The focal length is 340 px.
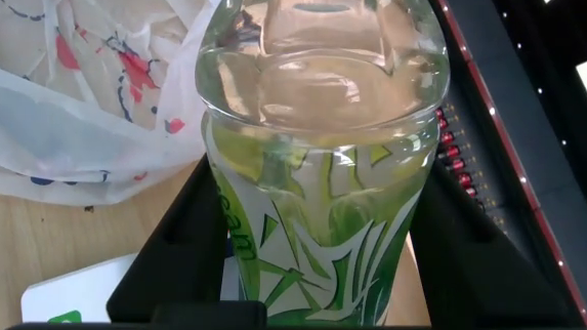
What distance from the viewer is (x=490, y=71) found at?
2114 millimetres

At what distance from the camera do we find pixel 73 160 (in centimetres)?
17.7

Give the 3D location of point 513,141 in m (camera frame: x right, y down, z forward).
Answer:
(1.346, -0.142, 2.040)

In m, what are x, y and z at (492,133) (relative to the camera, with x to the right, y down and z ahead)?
(1.245, -0.197, 2.092)

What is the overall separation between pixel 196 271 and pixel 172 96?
26.9cm

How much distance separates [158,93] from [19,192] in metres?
0.170

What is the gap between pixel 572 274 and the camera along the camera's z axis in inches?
78.29

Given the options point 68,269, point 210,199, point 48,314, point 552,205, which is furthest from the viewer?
point 552,205

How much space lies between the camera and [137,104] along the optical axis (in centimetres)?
28.9

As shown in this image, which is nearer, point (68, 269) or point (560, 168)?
point (68, 269)

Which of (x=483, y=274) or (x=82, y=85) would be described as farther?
(x=82, y=85)

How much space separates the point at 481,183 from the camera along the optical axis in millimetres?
2104

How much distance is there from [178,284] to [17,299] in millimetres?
141

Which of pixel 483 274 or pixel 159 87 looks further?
pixel 159 87

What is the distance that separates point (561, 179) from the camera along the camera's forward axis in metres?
2.021

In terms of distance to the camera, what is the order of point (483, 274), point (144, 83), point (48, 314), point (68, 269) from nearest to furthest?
1. point (483, 274)
2. point (48, 314)
3. point (68, 269)
4. point (144, 83)

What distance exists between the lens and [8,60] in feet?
0.625

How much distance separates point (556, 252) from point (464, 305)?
2510mm

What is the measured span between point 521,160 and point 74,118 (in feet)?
7.858

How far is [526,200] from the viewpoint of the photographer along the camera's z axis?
80.49 inches

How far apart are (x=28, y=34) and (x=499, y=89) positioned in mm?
2401

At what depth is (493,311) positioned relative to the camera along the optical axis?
64mm

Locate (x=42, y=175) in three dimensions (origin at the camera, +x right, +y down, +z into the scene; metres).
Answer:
(-0.127, 0.005, 0.168)
